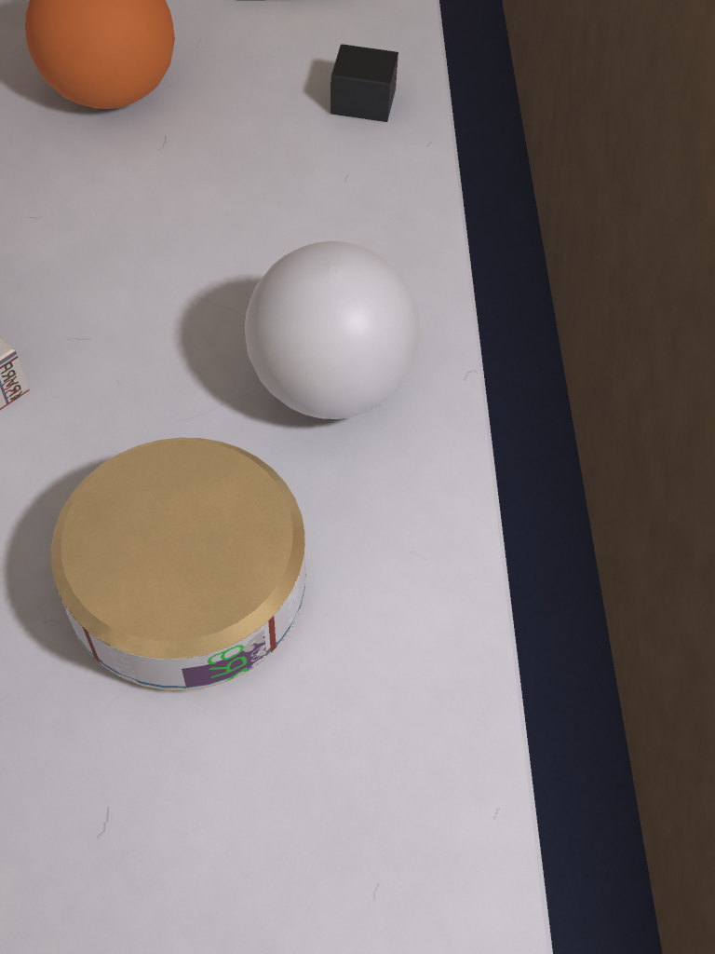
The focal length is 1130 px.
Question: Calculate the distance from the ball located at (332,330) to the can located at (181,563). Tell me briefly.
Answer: Around 97 mm.

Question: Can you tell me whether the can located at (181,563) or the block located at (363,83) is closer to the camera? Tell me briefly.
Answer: the can

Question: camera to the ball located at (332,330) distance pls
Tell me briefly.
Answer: About 396 mm.

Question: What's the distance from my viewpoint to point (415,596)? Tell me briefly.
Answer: 406 mm, roughly.

